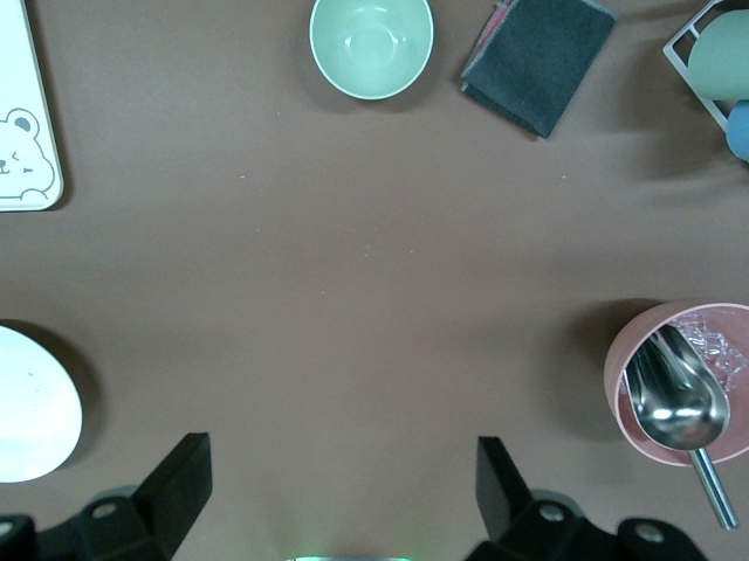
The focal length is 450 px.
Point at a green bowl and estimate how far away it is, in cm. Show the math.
Location: (370, 43)
Opposite edges: (311, 49), (431, 49)
Apparent span = 431 − 311 = 120 px
Real span ≈ 11.9 cm
Depth = focal length × real span ÷ apparent span = 450 × 11.9 ÷ 120 = 44.6 cm
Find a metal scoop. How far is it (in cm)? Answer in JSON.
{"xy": [680, 402], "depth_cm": 50.2}
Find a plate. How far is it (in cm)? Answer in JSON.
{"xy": [40, 402], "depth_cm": 58.0}
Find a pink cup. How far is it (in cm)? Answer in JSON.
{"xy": [727, 318], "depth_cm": 51.7}
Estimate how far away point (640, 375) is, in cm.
51.4
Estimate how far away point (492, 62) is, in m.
0.461
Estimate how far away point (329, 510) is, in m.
0.630
